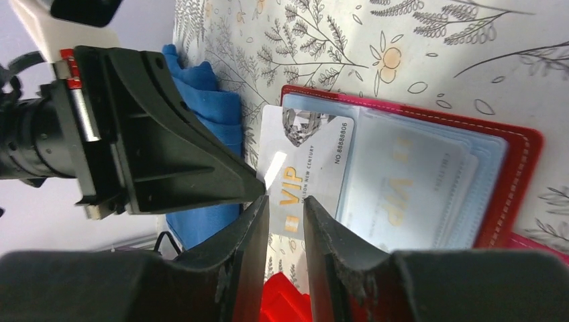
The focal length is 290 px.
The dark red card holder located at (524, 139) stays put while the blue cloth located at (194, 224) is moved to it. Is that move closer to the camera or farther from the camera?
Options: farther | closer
closer
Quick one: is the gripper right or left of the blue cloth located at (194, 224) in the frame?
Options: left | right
right
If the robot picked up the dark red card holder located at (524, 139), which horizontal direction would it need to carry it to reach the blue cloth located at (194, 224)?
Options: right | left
left
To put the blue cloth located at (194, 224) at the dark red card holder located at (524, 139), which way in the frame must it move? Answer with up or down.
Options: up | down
up
